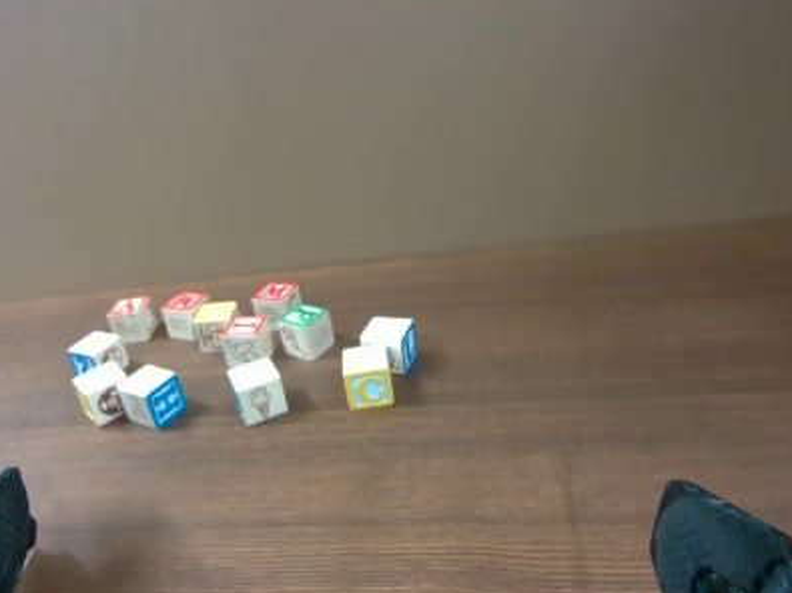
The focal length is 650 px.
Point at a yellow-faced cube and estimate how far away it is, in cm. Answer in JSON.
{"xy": [367, 373], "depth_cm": 41.9}
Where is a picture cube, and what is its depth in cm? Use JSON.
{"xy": [255, 377], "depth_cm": 43.2}
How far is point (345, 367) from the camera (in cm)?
42.6
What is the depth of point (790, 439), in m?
0.344
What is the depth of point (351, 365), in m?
0.427
